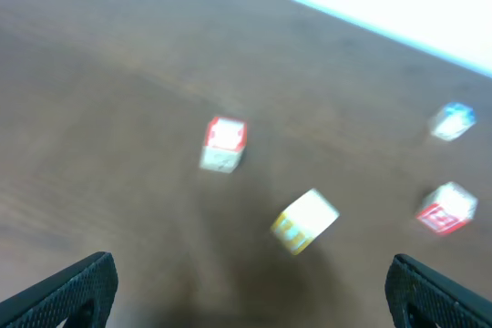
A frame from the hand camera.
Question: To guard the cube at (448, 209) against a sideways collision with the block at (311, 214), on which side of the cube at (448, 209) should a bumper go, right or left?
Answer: left

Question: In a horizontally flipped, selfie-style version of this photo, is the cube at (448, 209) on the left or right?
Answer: left

